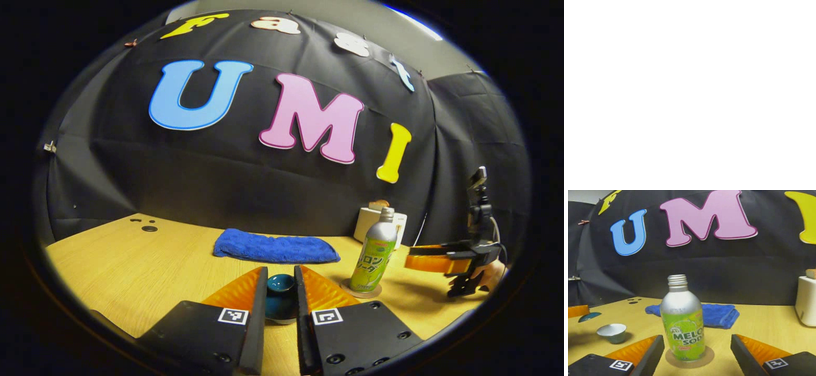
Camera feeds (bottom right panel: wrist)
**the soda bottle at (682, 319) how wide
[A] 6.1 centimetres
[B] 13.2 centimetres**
A

